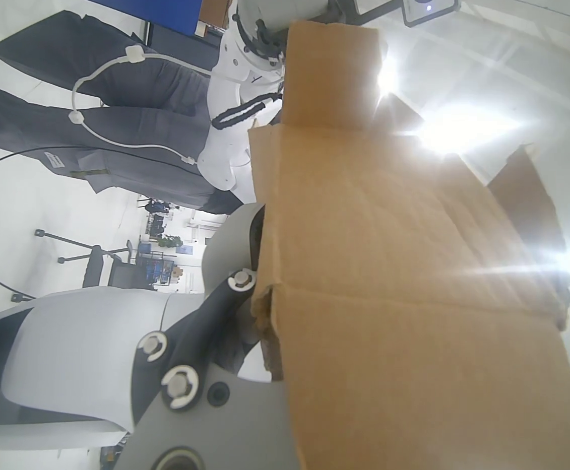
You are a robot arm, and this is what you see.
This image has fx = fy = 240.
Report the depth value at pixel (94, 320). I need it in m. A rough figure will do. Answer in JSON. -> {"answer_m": 0.3}
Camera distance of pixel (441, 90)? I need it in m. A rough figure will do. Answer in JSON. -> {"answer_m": 4.6}
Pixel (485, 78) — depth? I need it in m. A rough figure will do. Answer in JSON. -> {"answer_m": 4.2}
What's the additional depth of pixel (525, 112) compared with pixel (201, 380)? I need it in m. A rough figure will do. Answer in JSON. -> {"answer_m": 3.7}
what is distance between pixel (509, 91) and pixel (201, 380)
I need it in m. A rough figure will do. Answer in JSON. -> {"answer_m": 6.0}
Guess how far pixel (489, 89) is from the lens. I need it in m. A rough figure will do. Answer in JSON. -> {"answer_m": 4.1}
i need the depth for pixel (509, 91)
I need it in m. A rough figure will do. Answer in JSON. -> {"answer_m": 3.9}
